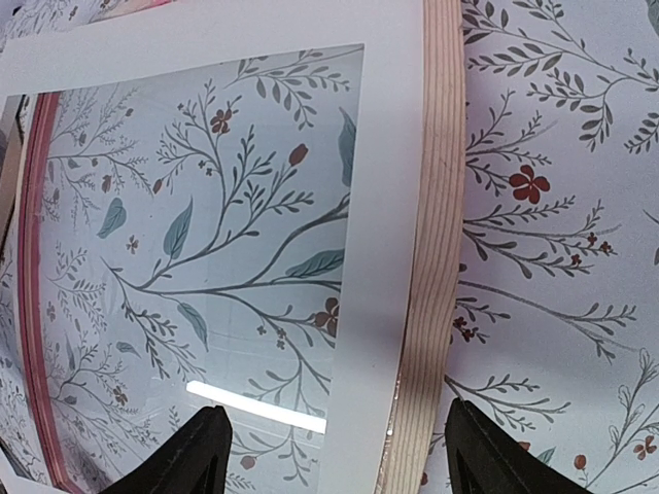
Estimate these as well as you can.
[request] hey which is further back, the spot at pixel column 173, row 326 or the spot at pixel column 587, row 344
[reply] the spot at pixel column 173, row 326
[request] hey which is further back, the spot at pixel column 244, row 411 or the spot at pixel column 57, row 66
[reply] the spot at pixel column 57, row 66
[request] hey which is further back, the spot at pixel column 528, row 275 or the spot at pixel column 219, row 67
[reply] the spot at pixel column 219, row 67
[request] Is the spot at pixel column 299, row 198 at less than 20 cm from the camera? Return a boolean.
[reply] true
